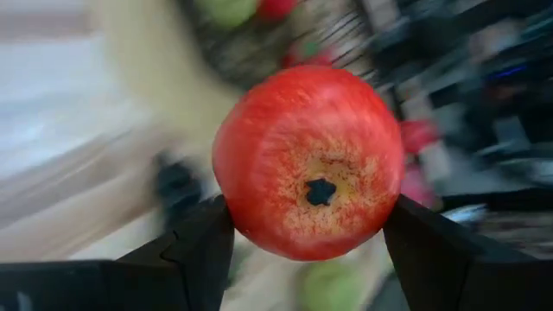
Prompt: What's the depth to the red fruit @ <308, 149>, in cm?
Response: The camera is 8.3 cm from the red fruit @ <308, 149>.

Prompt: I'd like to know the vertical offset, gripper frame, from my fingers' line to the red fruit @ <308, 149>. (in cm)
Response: Approximately 2.9 cm up.

